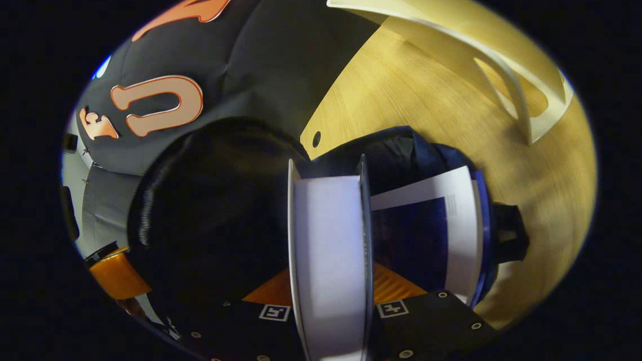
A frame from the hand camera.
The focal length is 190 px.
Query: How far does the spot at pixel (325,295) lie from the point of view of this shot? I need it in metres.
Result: Close to 0.075 metres.
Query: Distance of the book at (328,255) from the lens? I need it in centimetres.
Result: I'd estimate 8.4 centimetres.
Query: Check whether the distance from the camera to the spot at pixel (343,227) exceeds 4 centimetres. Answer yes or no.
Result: Yes
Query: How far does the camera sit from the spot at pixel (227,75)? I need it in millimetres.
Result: Roughly 343 millimetres.
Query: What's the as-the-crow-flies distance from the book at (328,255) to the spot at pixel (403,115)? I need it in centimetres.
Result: Looks like 24.7 centimetres.
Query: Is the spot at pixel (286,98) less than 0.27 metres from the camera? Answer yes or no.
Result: No
